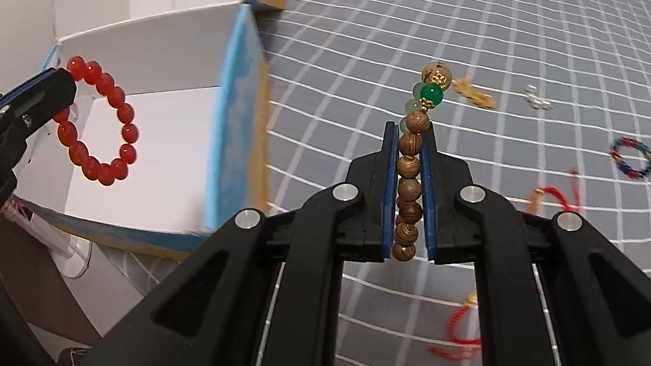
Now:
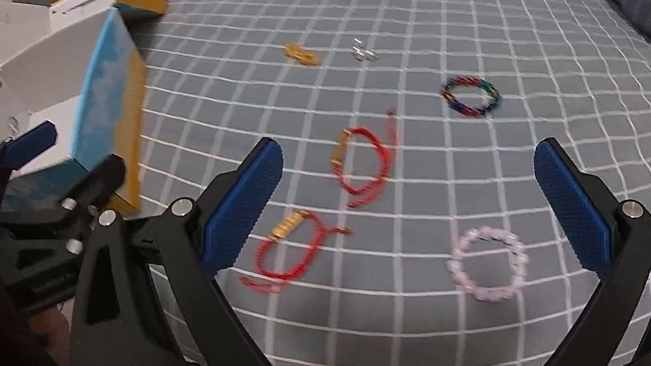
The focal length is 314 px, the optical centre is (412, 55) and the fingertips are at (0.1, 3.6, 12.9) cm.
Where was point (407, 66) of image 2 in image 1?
[580, 121]
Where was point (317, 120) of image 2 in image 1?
[505, 174]
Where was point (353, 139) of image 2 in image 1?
[543, 198]
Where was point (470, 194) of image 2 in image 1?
[633, 252]
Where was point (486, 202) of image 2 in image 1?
[644, 259]
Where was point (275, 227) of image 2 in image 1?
[472, 292]
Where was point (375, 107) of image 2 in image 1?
[559, 164]
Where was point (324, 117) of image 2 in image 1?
[513, 172]
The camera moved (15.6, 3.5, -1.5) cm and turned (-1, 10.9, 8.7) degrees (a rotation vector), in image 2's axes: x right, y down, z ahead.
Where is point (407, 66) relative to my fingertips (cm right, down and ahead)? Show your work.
Match in image 1: (580, 121)
Lens distortion: too large to triangulate
Depth ~ 39.5 cm
Right of the camera = (x - centre x) * depth / focal length = (407 - 412) * 39.5 / 314 = -0.6 cm
Down from the camera = (y - centre y) * depth / focal length = (66 - 55) * 39.5 / 314 = 1.4 cm
Offset = (right, down, depth) - fingertips = (-0.6, 1.4, 39.5) - (0.1, 3.6, 12.9) = (-0.7, -2.2, 26.6) cm
Between the fingers? no
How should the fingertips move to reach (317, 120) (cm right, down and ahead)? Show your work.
Match in image 1: (505, 174)
Lens distortion: too large to triangulate
Depth ~ 32.0 cm
Right of the camera ~ -10.1 cm
Down from the camera ~ 7.0 cm
Offset = (right, down, depth) - fingertips = (-10.1, 7.0, 32.0) - (0.1, 3.6, 12.9) = (-10.2, 3.4, 19.1) cm
Between the fingers? no
